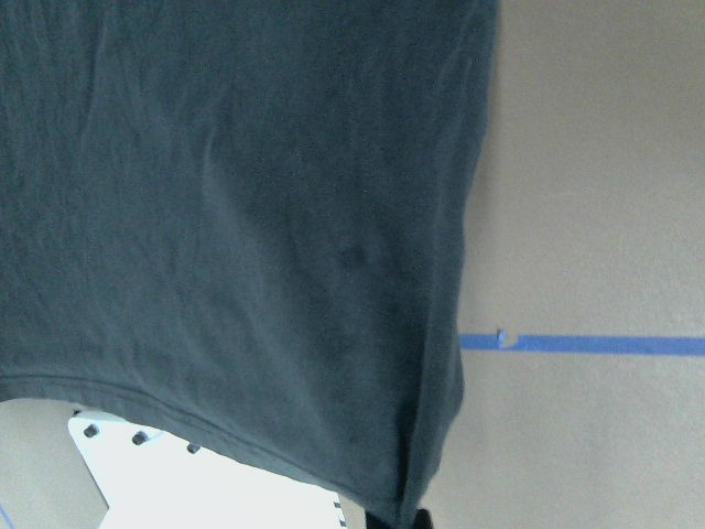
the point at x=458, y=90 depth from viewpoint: 22.5 centimeters.
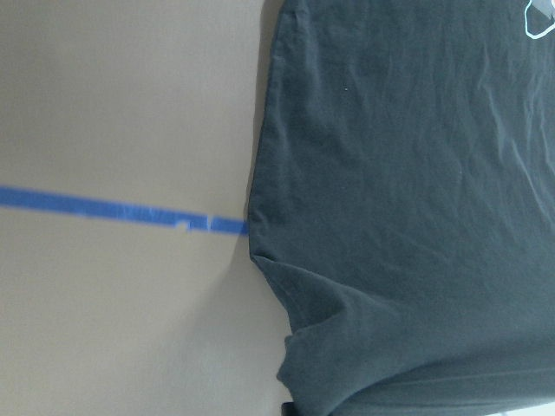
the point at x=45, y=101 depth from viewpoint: 19.8 centimeters.
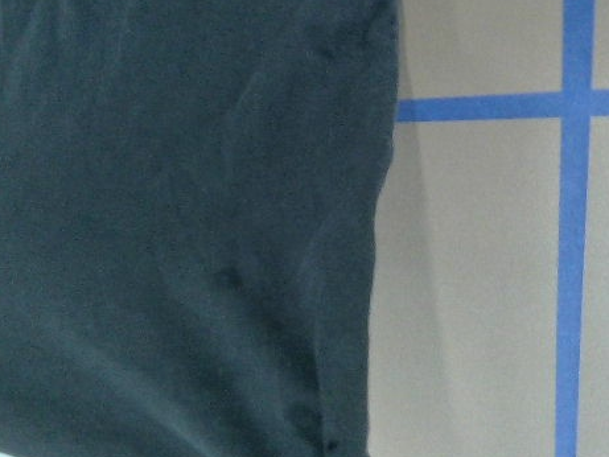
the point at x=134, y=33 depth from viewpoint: 26.8 centimeters.
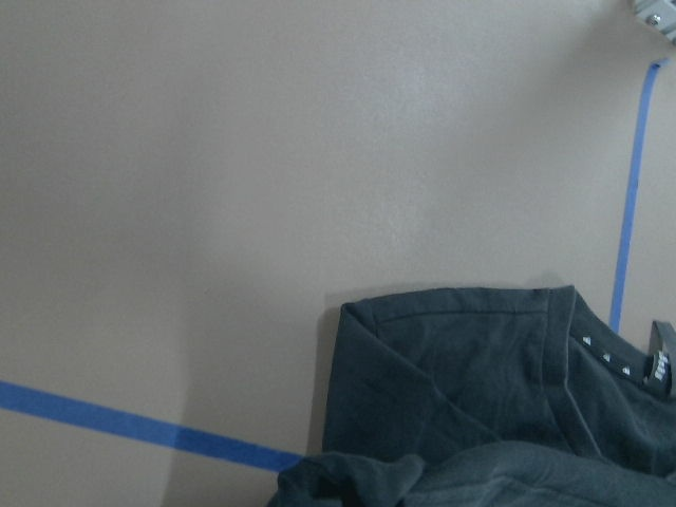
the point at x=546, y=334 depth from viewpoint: 29.9 centimeters.
